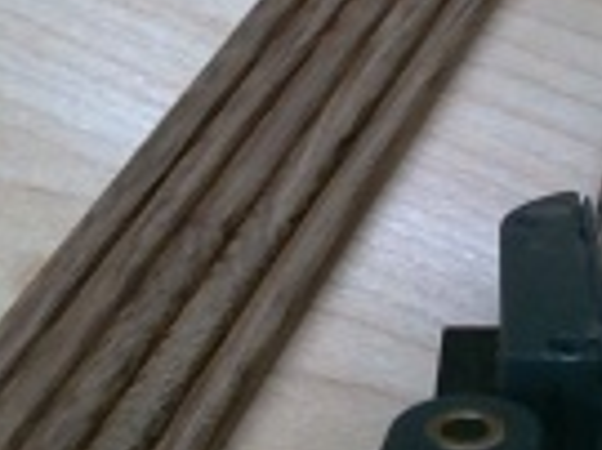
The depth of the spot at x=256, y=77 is 13.6 centimeters.
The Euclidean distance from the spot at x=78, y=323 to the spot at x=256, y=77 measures 3.9 centimeters.
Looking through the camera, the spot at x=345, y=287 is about 12.6 centimeters away.
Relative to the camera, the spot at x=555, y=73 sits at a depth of 12.9 centimeters.
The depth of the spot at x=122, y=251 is 13.0 centimeters.
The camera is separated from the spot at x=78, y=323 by 12.8 centimeters.
